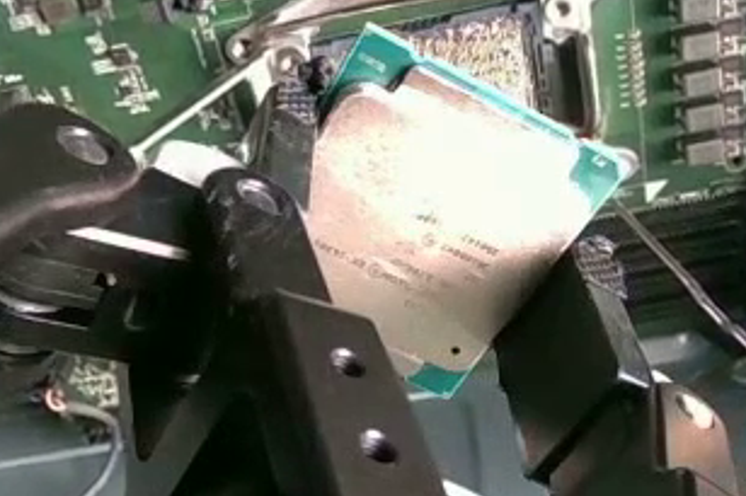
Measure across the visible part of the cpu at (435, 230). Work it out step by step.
Physical size ≈ 3.8 cm
Endpoints: (310, 168), (534, 280)
Apparent size = √((534 − 310)² + (280 − 168)²) = 250 px
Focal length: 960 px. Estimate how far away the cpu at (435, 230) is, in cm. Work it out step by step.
Depth = focal length × physical size / apparent size = 960 × 3.8 / 250 = 14.6 cm
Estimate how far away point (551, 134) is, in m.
0.14
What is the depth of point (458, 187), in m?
0.14
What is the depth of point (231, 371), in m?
0.10
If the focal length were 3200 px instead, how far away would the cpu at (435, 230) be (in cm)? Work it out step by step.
Depth = focal length × physical size / apparent size = 3200 × 3.8 / 250 = 48.6 cm
